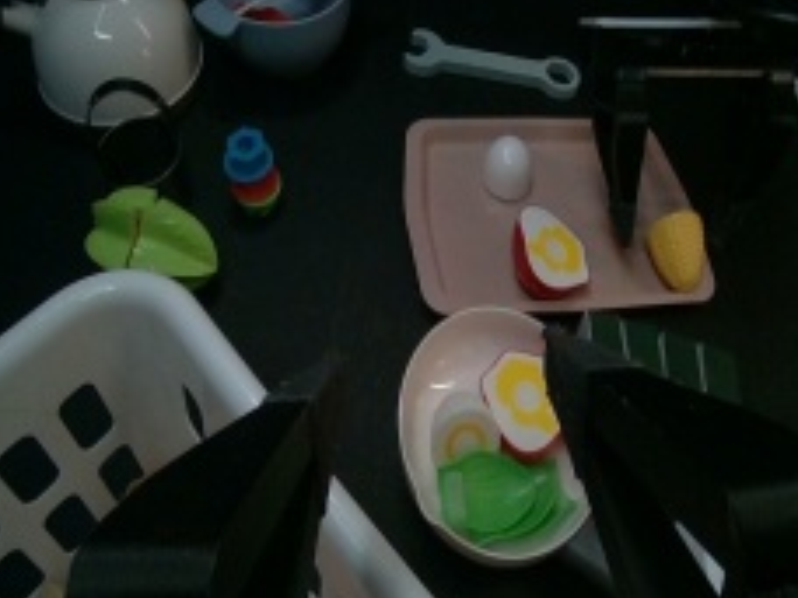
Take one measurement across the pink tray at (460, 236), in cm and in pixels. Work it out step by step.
Physical span ≈ 14.4 cm
Edges: (555, 120), (560, 309)
Span in pixels = √((560 - 555)² + (309 - 120)²) = 189 px
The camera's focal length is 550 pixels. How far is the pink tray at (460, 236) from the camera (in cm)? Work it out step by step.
Distance = focal length × physical span / span in pixels = 550 × 14.4 / 189 = 41.9 cm
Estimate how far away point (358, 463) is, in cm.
31.9
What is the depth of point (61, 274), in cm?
35.9
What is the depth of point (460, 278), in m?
0.387
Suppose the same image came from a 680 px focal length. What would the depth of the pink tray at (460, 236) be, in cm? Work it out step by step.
Distance = focal length × physical span / span in pixels = 680 × 14.4 / 189 = 51.8 cm
